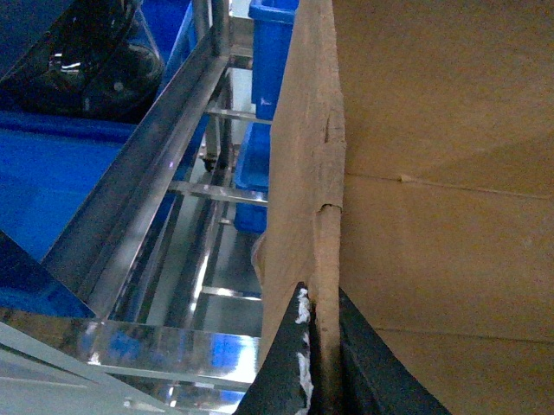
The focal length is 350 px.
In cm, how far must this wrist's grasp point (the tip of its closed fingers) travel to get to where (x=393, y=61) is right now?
19.2

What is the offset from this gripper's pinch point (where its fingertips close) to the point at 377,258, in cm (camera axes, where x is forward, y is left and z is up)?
(20.4, -7.1, -1.5)

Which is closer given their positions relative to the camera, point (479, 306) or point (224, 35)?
point (479, 306)

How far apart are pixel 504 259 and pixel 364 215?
0.135m

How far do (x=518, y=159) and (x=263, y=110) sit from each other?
0.379 meters

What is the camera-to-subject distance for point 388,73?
0.241m

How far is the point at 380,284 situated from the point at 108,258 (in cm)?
27.9

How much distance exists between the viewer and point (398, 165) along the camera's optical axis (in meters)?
0.334

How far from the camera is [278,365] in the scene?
0.219 ft

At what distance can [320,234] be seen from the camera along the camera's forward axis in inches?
3.29

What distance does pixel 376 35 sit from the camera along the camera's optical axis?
21.6 cm

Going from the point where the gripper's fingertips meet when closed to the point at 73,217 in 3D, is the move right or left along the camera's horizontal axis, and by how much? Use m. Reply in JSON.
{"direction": "left", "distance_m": 0.210}

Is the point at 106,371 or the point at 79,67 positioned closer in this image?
the point at 106,371

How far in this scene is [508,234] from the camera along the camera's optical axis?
337 millimetres

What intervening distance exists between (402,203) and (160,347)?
0.256 meters

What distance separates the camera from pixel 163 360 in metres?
0.293

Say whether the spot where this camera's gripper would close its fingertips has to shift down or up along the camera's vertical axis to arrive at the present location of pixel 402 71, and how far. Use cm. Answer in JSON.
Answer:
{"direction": "up", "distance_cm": 12.1}

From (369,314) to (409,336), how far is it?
0.035 m

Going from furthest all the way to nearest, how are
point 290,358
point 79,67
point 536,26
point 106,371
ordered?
point 79,67, point 106,371, point 536,26, point 290,358

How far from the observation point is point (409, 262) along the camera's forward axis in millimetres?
306

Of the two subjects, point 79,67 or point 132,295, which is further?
point 79,67

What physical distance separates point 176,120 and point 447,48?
460mm

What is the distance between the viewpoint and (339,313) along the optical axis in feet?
0.261

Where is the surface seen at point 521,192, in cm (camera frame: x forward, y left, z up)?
(36.3, -24.5, 2.4)

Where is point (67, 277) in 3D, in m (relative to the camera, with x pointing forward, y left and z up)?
(0.321, 0.200, -0.057)

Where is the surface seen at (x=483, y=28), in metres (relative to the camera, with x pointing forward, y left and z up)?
(0.212, -0.120, 0.113)

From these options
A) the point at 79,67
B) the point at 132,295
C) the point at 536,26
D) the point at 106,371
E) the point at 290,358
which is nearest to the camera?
the point at 290,358
